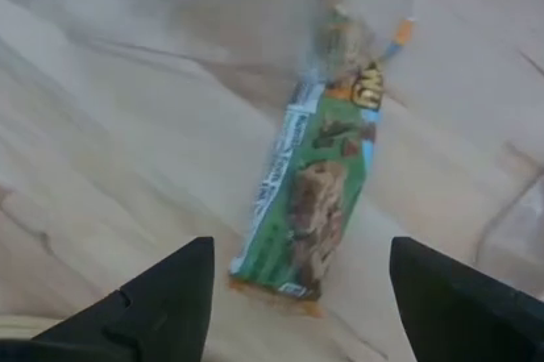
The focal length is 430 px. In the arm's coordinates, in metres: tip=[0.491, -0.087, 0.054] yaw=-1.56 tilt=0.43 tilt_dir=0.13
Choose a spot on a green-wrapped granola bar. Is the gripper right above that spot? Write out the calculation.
Green-wrapped granola bar: pixel (316, 191)
Spot straight below the gripper: (300, 241)
Offset right in the image ≈ 0.006 m
Offset up in the image ≈ 0.018 m
Image right, in the arm's axes = (cos(yaw), sin(yaw)) = (cos(-1.56), sin(-1.56)) = (0.011, -1.000)
Image up, in the arm's axes = (-sin(yaw), cos(yaw)) = (1.000, 0.011)
Move = offset right × image right + offset up × image up = 0.006 × (0.011, -1.000) + 0.018 × (1.000, 0.011) = (0.018, -0.006) m
Target = tip + move = (0.491, -0.087) + (0.018, -0.006) = (0.509, -0.093) m
Length of the move = √(0.018² + (-0.006)²) = 0.019 m
Lined up (within 0.02 m)? 0.019 < 0.02, so yes
